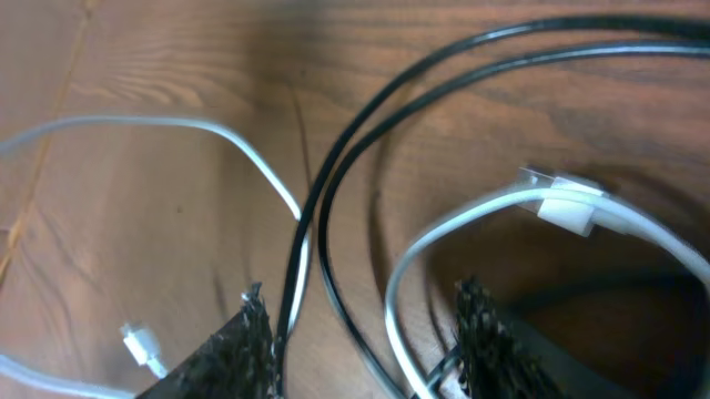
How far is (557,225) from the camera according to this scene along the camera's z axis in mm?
109

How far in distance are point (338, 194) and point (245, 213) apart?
0.071m

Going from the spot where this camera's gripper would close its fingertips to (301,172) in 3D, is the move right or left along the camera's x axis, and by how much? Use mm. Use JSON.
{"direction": "left", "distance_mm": 26}

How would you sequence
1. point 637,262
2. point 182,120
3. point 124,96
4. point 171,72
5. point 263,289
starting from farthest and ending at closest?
point 124,96 > point 171,72 > point 182,120 > point 263,289 > point 637,262

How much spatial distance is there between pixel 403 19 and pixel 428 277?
117mm

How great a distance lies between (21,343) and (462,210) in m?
0.585

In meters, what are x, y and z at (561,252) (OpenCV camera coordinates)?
(0.063, 0.016, 0.107)

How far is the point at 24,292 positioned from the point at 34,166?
219 millimetres

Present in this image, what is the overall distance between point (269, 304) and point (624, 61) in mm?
173

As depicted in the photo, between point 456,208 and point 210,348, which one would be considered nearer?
point 210,348

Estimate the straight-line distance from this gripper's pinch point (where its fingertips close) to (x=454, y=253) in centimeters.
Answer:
5.2

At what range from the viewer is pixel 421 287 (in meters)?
0.133

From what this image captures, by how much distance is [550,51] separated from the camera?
121 mm

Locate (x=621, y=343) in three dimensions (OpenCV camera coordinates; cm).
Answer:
(7.2, 3.9, 9.5)

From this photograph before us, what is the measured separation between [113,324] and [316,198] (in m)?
0.235

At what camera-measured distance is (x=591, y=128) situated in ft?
0.358

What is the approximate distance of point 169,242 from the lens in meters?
0.261

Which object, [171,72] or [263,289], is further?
[171,72]

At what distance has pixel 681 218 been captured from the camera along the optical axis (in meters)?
0.092

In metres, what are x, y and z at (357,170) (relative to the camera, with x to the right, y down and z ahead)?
(0.003, -0.013, 0.164)

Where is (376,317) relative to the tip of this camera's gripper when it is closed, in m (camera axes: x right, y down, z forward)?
(0.010, 0.012, 0.047)

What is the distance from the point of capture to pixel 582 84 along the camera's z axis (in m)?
0.113

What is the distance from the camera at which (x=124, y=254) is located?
30.6cm

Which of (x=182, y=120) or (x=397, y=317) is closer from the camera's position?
(x=397, y=317)

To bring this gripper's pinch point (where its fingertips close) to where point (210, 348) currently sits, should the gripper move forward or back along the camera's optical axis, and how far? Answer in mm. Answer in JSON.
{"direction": "back", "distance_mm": 23}

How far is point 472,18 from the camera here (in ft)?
0.469

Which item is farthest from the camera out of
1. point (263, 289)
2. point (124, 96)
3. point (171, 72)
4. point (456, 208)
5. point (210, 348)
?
point (124, 96)
